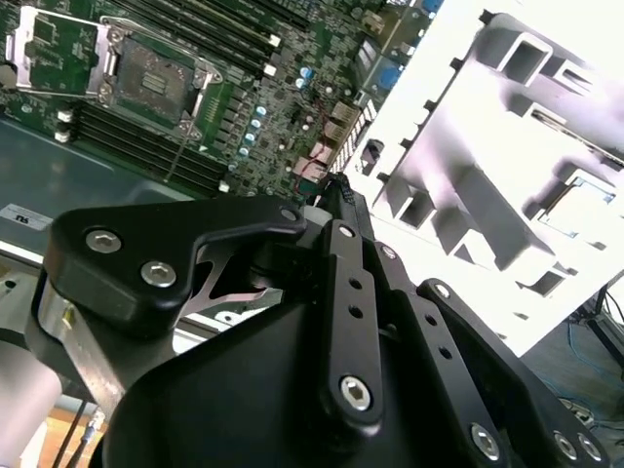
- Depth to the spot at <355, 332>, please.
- 79 millimeters
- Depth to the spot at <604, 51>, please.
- 313 millimeters
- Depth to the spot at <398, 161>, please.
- 376 millimeters
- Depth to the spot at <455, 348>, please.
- 90 millimeters
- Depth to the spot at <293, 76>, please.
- 321 millimeters
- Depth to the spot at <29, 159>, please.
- 324 millimeters
